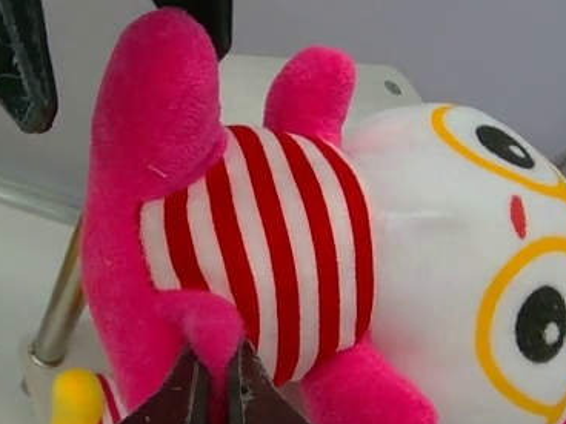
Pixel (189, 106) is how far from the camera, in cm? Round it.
15 cm

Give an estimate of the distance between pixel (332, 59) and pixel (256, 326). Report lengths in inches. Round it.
4 in

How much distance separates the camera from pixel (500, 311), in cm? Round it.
17 cm

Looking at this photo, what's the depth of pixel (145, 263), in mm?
151 mm

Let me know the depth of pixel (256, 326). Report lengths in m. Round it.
0.15 m

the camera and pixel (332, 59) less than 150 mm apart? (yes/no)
no

